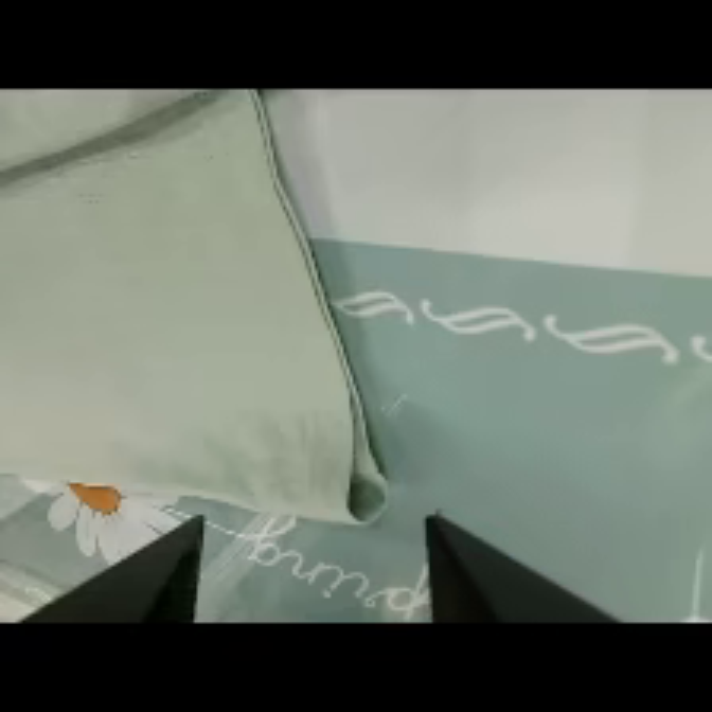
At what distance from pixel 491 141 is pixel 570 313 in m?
0.05

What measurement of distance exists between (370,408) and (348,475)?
0.03 metres

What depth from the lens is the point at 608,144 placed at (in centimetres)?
16.7

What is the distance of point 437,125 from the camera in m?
0.18

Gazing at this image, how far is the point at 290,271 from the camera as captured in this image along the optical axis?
0.23 metres

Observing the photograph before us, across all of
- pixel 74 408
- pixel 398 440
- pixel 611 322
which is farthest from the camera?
pixel 74 408

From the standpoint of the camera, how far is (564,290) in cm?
18.9

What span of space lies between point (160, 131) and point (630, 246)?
14.3 cm

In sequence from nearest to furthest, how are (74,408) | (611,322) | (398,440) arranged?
1. (611,322)
2. (398,440)
3. (74,408)

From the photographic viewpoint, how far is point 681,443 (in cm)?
19.3

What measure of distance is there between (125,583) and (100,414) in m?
0.19

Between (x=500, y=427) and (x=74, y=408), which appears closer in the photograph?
(x=500, y=427)

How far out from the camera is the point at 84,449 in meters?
0.34

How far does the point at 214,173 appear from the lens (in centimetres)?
22.7

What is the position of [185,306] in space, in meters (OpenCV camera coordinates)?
(-0.044, -0.033, 0.263)

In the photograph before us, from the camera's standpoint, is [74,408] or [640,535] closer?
[640,535]

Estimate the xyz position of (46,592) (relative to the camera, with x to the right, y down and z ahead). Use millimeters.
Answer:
(-156, 117, 435)

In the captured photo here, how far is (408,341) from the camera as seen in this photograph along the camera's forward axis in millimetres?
222

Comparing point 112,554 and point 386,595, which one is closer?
point 386,595

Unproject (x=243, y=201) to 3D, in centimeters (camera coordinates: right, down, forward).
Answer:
(-2.0, -6.1, 22.7)

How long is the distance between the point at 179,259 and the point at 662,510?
171 mm

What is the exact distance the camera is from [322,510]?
0.28m

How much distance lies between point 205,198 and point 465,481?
12.4 cm
